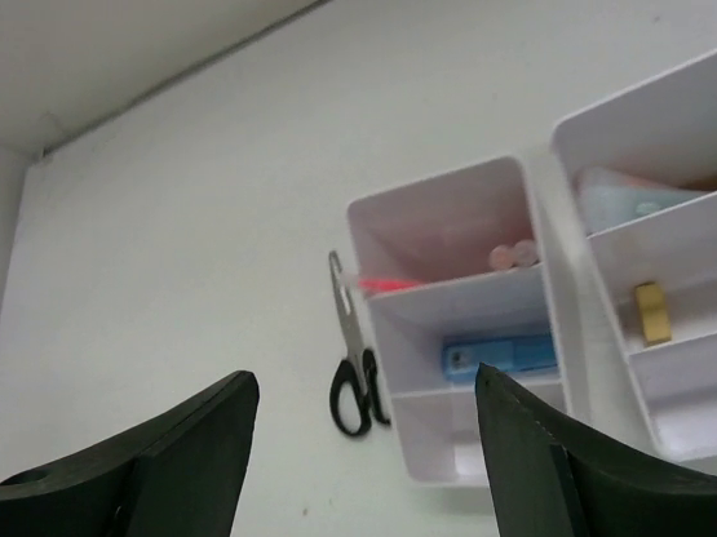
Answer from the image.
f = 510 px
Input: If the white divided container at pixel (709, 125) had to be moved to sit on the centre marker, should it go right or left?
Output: Left
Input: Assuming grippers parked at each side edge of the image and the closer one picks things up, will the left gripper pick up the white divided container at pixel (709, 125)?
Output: No
